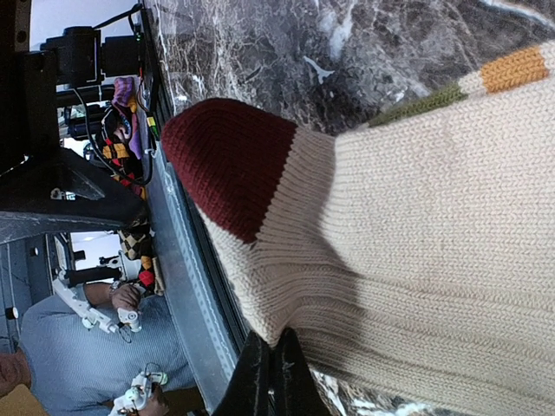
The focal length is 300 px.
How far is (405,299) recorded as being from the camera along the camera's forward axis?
7.1 cm

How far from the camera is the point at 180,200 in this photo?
32.2cm

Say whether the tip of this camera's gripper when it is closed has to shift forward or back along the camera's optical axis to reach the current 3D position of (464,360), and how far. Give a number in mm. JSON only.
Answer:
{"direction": "back", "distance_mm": 37}

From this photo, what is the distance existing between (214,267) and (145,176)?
35.8 centimetres

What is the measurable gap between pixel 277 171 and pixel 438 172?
4.4cm

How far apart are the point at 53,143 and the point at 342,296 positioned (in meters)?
0.150

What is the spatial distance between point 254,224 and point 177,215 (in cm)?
27.7

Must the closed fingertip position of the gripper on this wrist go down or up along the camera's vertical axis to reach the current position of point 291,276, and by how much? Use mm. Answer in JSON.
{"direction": "up", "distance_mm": 32}

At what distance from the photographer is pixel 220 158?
0.080 meters

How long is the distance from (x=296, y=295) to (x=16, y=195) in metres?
0.115

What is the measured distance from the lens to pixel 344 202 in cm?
8.2

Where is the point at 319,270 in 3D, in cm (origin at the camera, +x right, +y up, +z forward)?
(1.5, -1.9, 8.9)

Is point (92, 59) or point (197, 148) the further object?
point (92, 59)

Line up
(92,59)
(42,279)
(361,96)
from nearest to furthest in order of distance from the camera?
1. (361,96)
2. (92,59)
3. (42,279)

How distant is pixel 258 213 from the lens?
82 millimetres

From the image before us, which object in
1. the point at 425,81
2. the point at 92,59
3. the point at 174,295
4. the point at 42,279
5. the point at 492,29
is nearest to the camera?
the point at 492,29

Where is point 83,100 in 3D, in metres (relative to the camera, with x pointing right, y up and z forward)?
(-0.350, 0.203, 0.460)

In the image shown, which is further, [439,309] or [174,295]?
[174,295]

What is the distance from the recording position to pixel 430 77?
0.210 feet

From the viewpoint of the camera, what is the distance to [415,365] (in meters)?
0.068

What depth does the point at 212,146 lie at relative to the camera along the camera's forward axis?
8.0 cm

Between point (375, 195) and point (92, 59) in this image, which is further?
point (92, 59)

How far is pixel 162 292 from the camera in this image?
656 millimetres

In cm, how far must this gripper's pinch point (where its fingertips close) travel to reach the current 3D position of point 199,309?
27.8

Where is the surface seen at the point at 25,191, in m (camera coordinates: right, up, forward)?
(-0.103, 0.007, 0.096)

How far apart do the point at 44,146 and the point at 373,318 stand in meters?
0.160

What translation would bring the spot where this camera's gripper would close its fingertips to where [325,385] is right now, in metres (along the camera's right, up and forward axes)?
(0.029, -0.041, 0.041)
